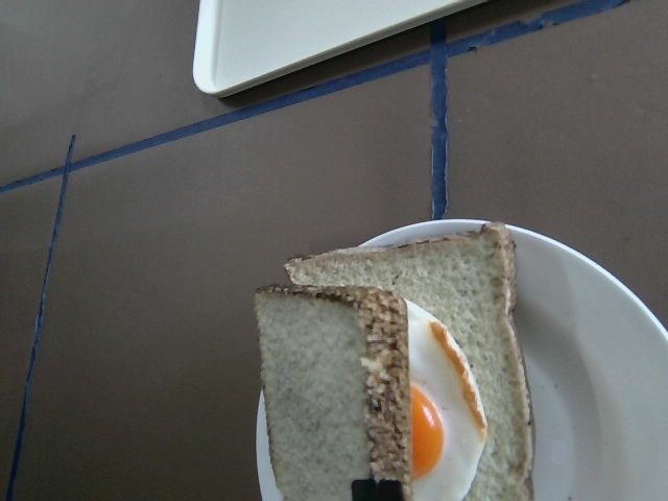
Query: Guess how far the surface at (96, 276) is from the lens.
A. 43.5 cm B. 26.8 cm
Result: A
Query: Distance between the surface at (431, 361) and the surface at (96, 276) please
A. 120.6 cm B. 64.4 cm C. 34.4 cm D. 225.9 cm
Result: C
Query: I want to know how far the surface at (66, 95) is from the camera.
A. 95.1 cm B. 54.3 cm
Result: B
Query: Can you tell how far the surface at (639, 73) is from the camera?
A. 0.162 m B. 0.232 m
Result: B
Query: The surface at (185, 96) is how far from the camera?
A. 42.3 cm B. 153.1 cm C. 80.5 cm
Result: A
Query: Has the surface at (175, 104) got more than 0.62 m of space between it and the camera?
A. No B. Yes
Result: A
